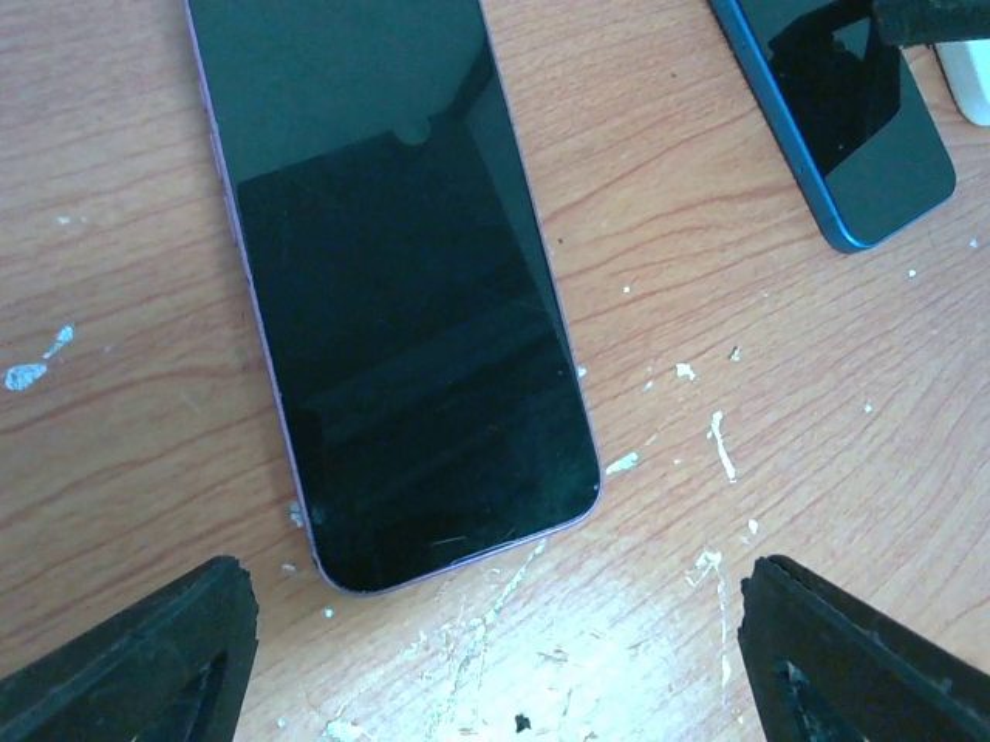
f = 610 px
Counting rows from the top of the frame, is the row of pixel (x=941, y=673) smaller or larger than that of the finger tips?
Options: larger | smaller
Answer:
larger
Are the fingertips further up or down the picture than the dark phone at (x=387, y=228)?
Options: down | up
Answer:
down
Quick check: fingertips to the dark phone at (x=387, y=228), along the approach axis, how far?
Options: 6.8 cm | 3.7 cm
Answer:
6.8 cm
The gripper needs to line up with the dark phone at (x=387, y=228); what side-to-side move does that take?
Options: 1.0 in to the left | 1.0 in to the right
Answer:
1.0 in to the left
